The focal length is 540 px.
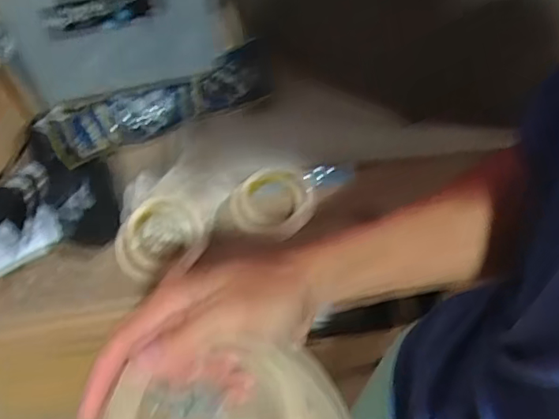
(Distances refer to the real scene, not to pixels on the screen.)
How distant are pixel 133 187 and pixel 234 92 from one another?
220mm

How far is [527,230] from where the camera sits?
384mm

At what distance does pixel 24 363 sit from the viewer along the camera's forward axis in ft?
3.180

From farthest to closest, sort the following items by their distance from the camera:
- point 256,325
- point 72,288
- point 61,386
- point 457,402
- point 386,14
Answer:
point 61,386
point 386,14
point 72,288
point 457,402
point 256,325

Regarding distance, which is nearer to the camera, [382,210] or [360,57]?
[382,210]

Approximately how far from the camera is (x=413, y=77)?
2.734ft

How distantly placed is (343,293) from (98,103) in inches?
23.26

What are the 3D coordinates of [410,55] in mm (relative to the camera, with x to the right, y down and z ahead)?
(198, -232, 810)

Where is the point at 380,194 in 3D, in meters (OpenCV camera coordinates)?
(0.137, -0.021, 0.736)

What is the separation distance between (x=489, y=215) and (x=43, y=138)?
0.663m

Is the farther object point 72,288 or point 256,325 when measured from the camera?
point 72,288

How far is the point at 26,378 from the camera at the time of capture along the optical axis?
99.0cm

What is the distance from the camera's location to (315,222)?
711 millimetres

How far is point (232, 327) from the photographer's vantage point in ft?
1.008

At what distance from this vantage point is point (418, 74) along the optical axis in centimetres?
83.4

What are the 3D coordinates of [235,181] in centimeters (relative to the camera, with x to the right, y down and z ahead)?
(-6.3, -4.1, 77.6)

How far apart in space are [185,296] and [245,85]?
56.7 cm

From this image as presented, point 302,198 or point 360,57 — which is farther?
point 360,57

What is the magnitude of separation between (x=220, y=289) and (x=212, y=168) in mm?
457

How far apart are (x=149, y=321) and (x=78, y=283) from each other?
1.358 feet

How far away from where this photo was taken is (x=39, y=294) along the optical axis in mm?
677

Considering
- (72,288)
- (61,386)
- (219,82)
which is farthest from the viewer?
(61,386)

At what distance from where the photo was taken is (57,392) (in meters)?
1.025
